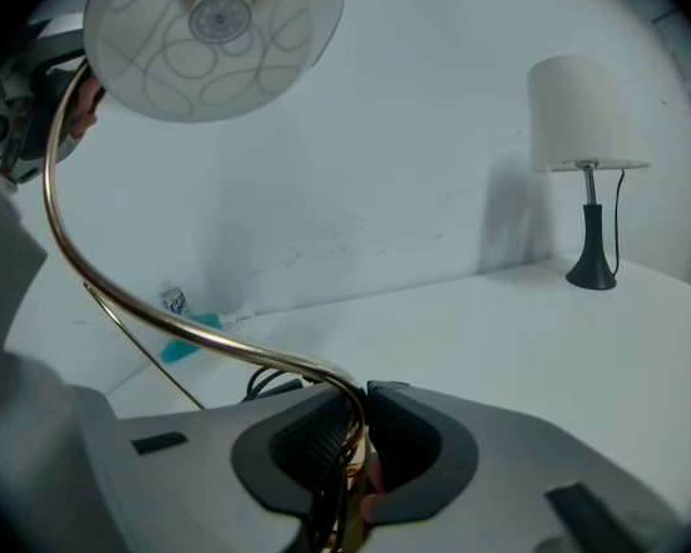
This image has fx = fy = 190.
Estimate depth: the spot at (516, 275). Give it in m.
Its depth is about 0.305 meters.
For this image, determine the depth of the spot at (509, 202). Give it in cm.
Depth: 32.0 centimeters.
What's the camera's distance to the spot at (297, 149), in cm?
38.9 centimeters, roughly.
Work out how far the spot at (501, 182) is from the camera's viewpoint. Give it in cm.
Maybe 31.5 centimeters.
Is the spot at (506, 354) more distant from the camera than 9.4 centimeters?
yes
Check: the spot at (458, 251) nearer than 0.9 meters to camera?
yes
